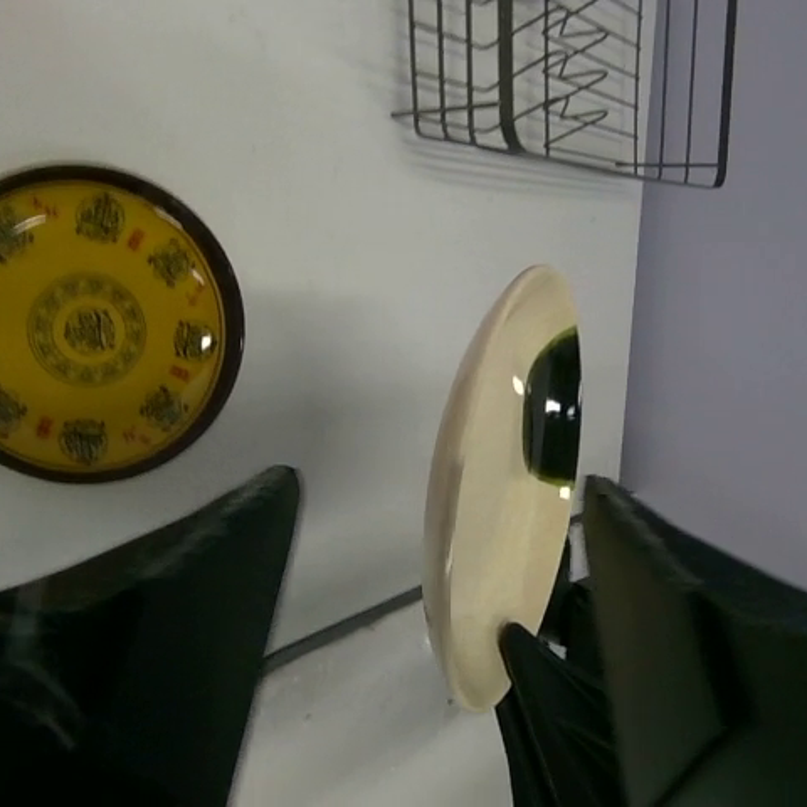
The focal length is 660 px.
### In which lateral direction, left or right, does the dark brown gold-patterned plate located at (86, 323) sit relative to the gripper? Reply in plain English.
Hmm, left.

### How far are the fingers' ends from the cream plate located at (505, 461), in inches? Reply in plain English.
Looks like 3.7 inches.

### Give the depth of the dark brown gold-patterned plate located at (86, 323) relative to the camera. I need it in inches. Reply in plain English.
The camera is 12.5 inches from the dark brown gold-patterned plate located at (86, 323).

